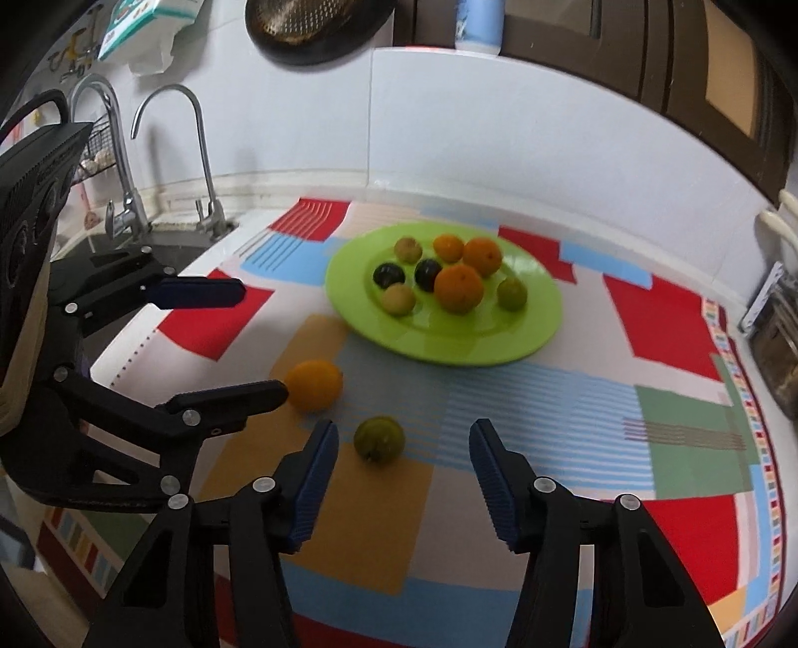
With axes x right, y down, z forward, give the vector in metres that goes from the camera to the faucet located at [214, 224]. (-0.282, -0.177, 0.370)
